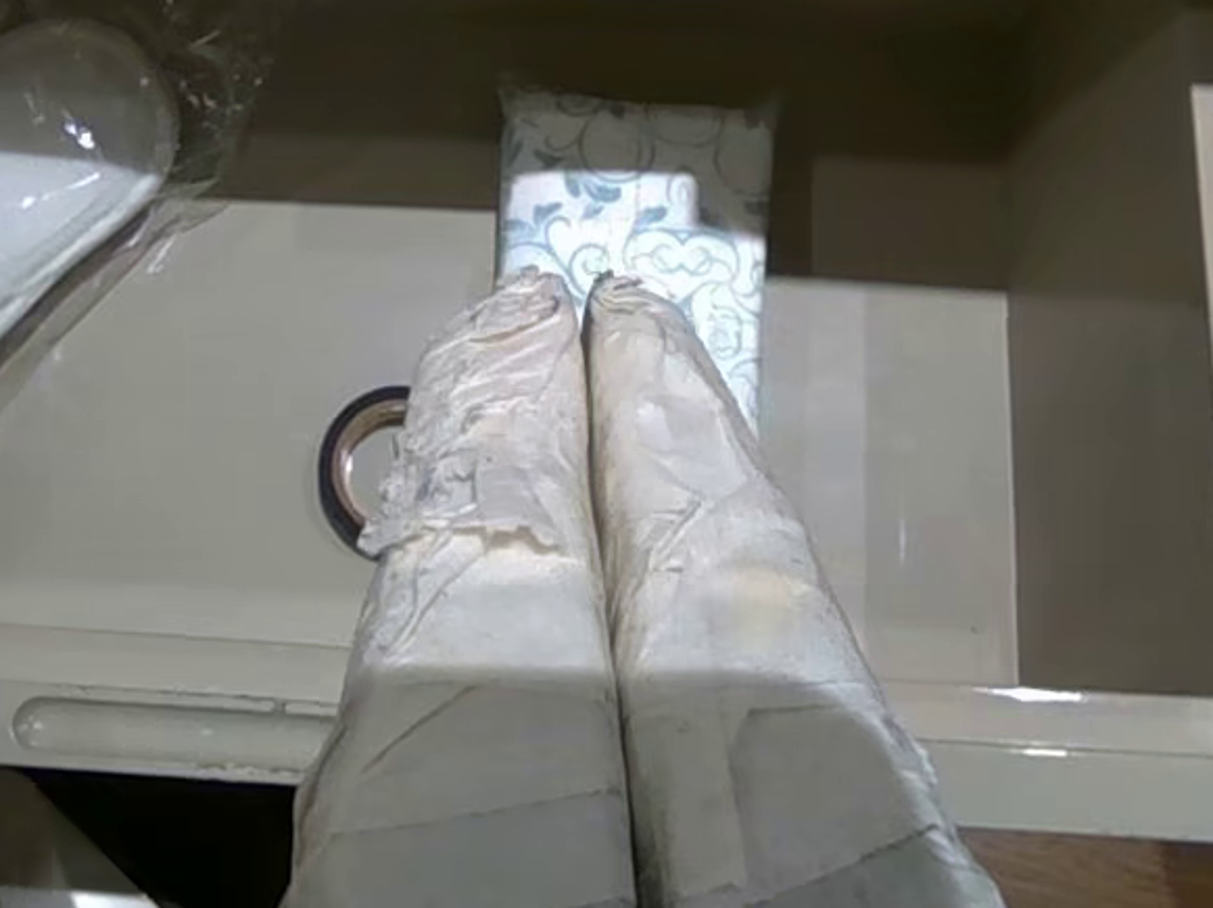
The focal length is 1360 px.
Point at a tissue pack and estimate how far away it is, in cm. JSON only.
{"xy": [635, 193], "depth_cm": 50.3}
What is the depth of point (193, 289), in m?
0.538
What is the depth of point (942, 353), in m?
0.525
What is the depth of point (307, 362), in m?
0.530
